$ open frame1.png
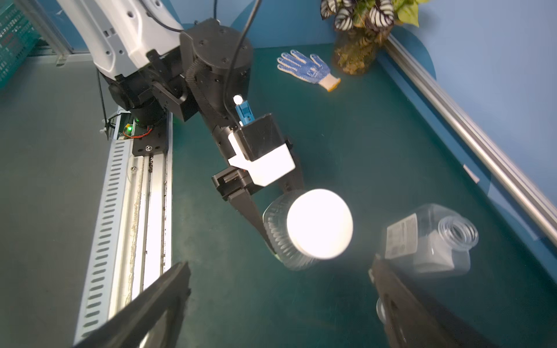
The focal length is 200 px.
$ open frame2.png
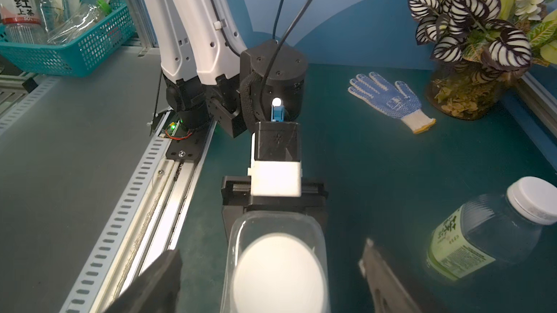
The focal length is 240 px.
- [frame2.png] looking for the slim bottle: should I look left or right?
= right
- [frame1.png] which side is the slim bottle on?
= right
